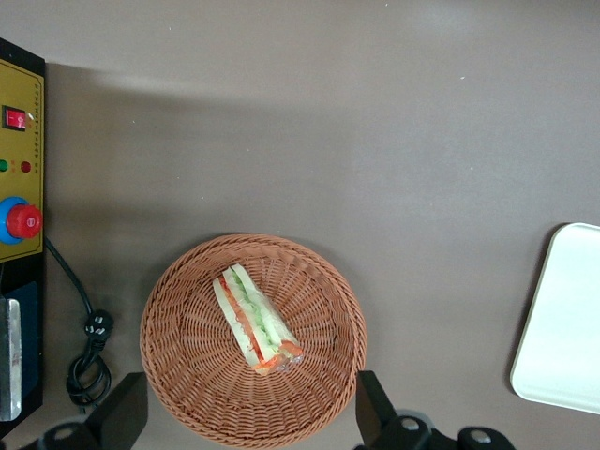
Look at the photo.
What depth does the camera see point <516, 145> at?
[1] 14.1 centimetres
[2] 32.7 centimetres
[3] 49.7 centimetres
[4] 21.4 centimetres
[3] 49.7 centimetres
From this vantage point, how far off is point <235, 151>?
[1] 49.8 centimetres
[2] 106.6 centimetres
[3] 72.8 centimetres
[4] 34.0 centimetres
[1] 49.8 centimetres
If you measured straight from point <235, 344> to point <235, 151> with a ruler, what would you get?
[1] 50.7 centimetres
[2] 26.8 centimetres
[2] 26.8 centimetres
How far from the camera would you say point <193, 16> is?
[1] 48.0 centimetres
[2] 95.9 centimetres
[1] 48.0 centimetres
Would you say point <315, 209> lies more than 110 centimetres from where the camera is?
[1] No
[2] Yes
[1] No
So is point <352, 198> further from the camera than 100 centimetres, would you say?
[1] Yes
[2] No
[2] No
